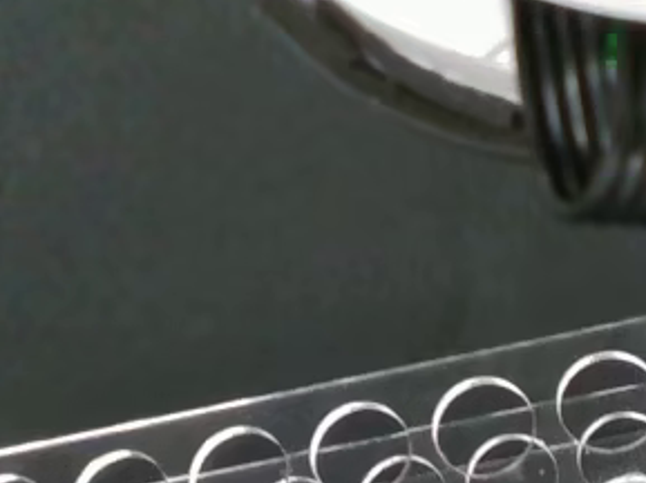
- How far into the scene is point column 27, row 345, counting from the camera?
- It's roughly 362 mm from the lens.
- Can you tell how far point column 229, row 61 is from the camera?
- That's 386 mm.
- Depth of point column 10, row 206 from the viewer?
- Roughly 384 mm from the viewpoint.
- Along the viewing direction, how far away is point column 195, row 61?
- Its depth is about 389 mm.
- Looking at this photo, what's the depth of point column 300, row 256?
- It's roughly 352 mm from the lens.
- please estimate depth for point column 633, row 314
- The camera is 320 mm from point column 633, row 314.
- Point column 99, row 367 is how far from the camera?
- 354 mm from the camera.
- Roughly how far is point column 229, row 61 from point column 300, row 256 in the actual scene?
- The distance is about 65 mm.
